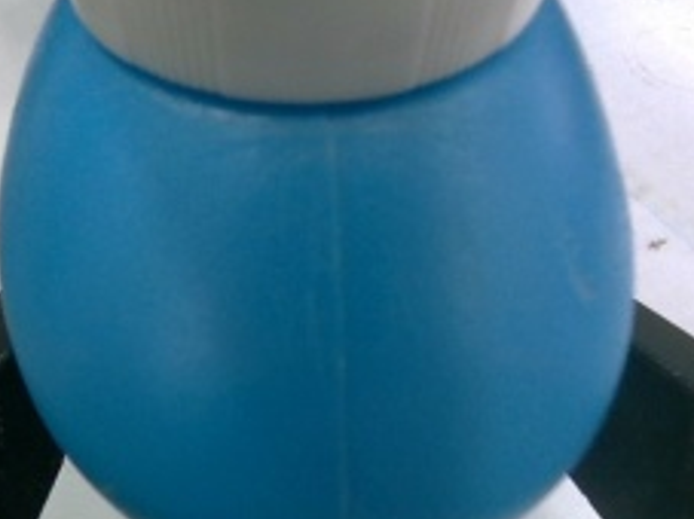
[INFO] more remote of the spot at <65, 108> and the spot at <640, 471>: the spot at <640, 471>
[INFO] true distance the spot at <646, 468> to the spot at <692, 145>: 25.0cm
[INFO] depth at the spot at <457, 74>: 5.6cm
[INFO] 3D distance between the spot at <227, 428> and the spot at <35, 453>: 3.9cm
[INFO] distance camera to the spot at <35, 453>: 7.9cm
